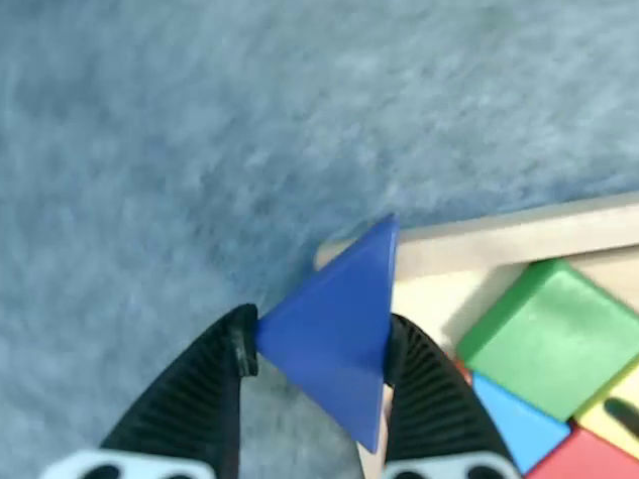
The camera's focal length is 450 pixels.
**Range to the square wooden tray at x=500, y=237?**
The camera is 0.109 meters from the square wooden tray at x=500, y=237.

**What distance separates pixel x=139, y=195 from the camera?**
Around 0.119 meters.

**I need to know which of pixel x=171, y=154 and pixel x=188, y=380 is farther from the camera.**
It would be pixel x=171, y=154.

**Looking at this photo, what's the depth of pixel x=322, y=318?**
Maybe 0.109 meters.

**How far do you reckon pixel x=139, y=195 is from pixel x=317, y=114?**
My estimate is 0.050 meters.

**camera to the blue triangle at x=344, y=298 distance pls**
Roughly 0.106 meters from the viewpoint.

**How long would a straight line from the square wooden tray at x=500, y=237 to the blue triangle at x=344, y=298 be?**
0.040 meters or so.

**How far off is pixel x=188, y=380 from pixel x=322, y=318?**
About 0.033 meters.

